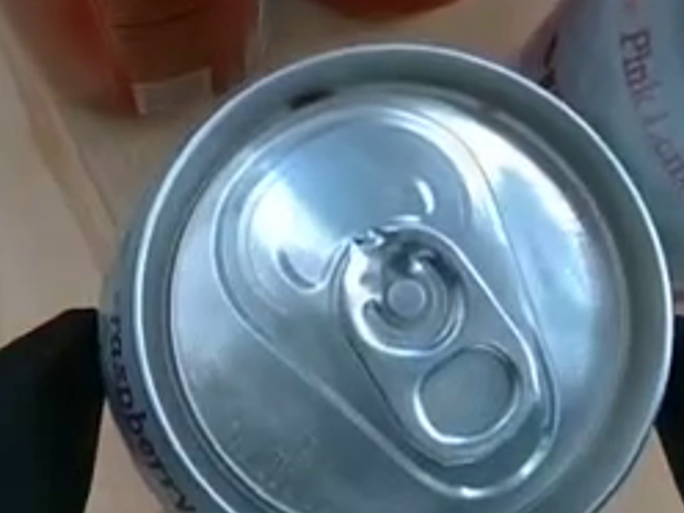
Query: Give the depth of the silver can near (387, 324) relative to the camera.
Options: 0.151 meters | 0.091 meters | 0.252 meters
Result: 0.091 meters
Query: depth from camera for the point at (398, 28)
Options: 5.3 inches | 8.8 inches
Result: 8.8 inches
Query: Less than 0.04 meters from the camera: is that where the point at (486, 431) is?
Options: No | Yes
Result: No
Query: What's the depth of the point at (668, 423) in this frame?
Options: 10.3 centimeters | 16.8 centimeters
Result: 10.3 centimeters
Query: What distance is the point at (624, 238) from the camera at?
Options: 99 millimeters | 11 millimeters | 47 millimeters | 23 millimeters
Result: 99 millimeters
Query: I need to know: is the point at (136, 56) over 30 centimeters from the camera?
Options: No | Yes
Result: No
